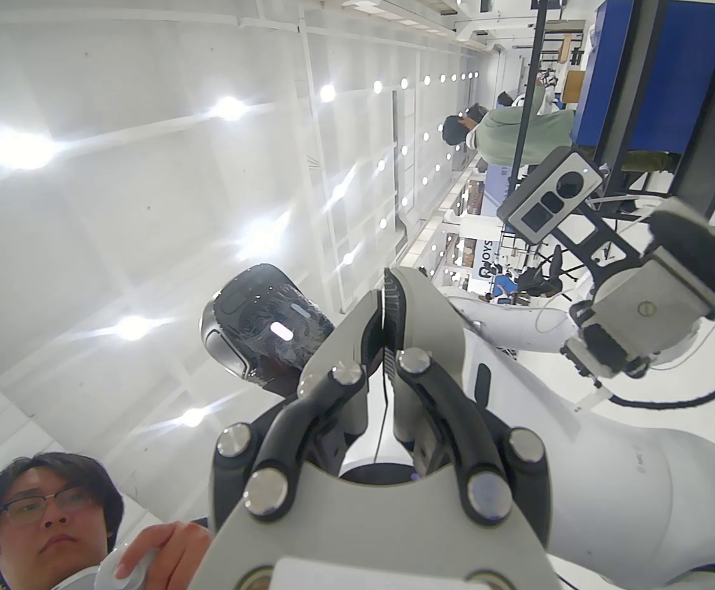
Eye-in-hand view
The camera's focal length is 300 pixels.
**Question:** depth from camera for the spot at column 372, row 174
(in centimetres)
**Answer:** approx. 578.2 cm

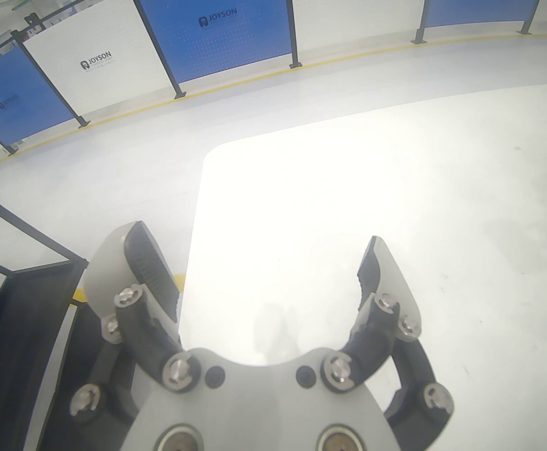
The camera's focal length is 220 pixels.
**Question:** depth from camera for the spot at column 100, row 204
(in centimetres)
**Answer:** approx. 170.5 cm

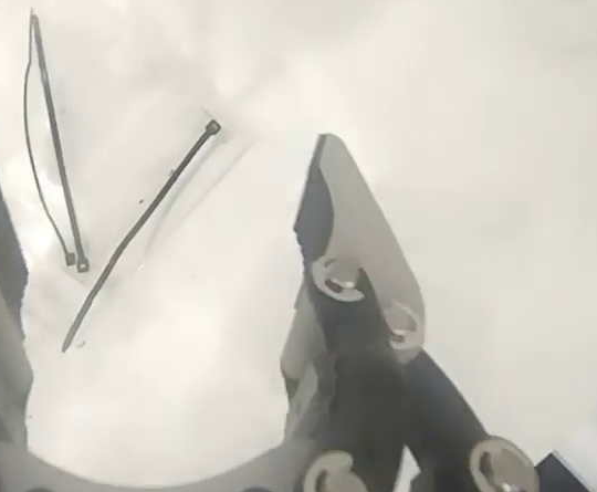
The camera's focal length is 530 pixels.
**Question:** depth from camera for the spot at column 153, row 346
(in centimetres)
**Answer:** approx. 22.6 cm

